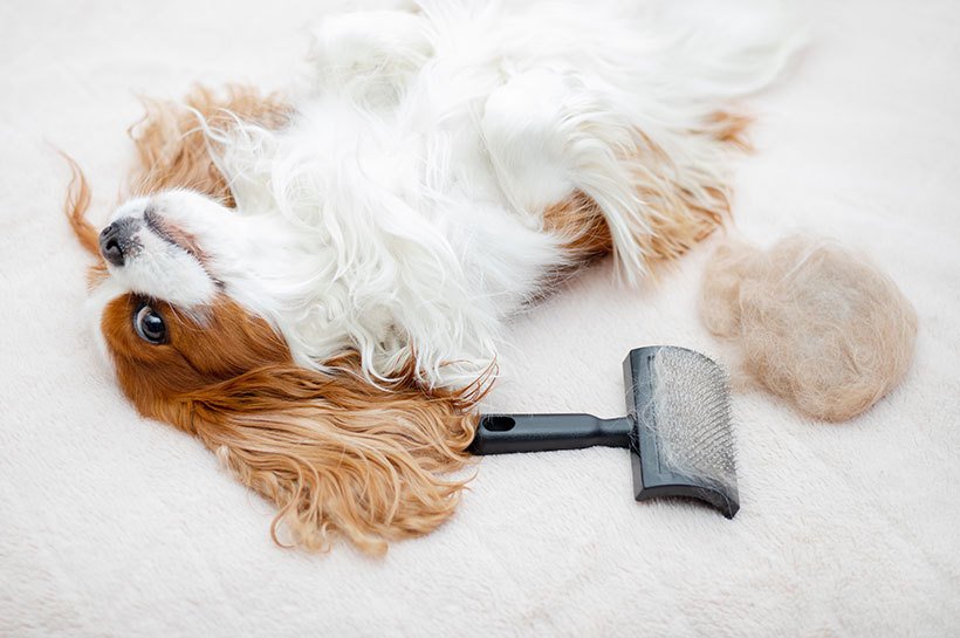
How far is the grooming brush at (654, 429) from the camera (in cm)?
82.9
